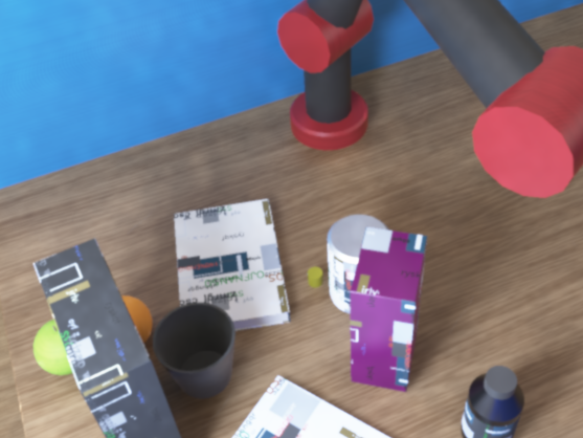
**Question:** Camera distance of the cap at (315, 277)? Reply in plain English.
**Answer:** I'd say 94.0 centimeters.

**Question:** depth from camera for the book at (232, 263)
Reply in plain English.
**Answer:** 96.0 centimeters.

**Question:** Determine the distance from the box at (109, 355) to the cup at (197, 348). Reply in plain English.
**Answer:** approx 25.9 centimeters

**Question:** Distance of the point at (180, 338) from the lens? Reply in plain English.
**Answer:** Somewhere near 86.9 centimeters.

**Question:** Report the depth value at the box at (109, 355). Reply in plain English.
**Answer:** 63.9 centimeters or so.

